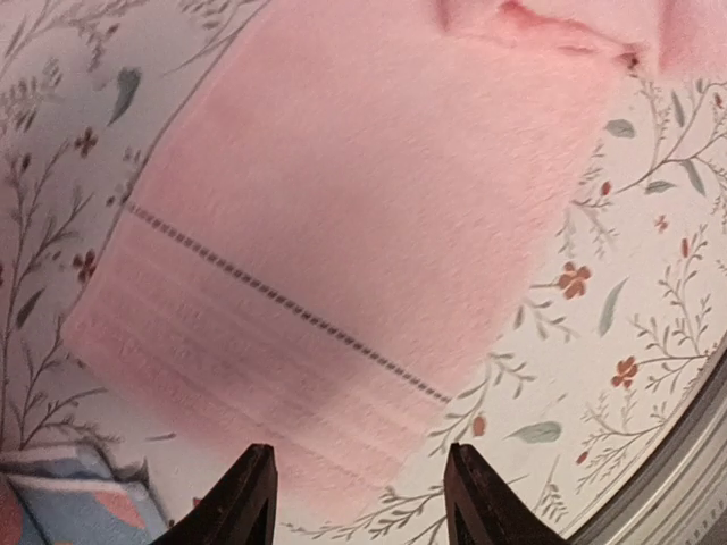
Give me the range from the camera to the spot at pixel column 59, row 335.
13.7 centimetres, roughly.
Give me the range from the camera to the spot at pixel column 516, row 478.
15.8 centimetres, roughly.
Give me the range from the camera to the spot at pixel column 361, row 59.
14.4 centimetres, roughly.
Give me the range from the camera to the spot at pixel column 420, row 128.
14.8 centimetres, roughly.
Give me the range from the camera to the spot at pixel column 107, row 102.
13.5 centimetres, roughly.
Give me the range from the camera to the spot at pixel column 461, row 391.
15.3 centimetres, roughly.
